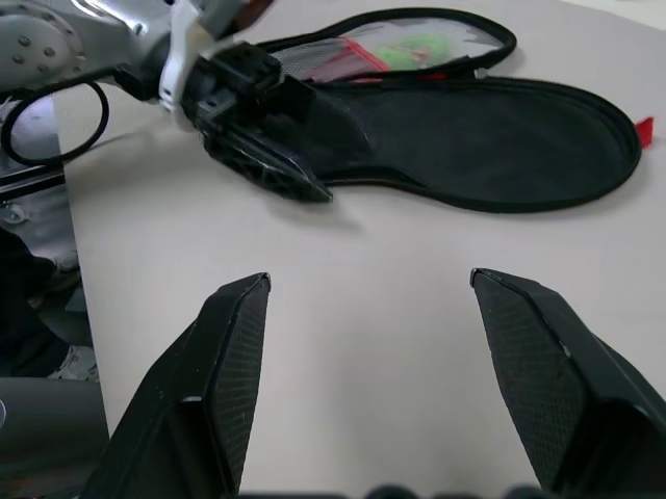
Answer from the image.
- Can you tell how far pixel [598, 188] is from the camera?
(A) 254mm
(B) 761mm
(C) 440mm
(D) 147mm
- (A) 254mm
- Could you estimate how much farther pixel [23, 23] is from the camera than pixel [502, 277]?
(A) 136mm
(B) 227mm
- (A) 136mm
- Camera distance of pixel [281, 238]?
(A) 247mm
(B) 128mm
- (A) 247mm
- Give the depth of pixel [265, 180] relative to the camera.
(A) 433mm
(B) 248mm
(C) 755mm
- (B) 248mm
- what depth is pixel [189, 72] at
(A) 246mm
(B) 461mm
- (A) 246mm
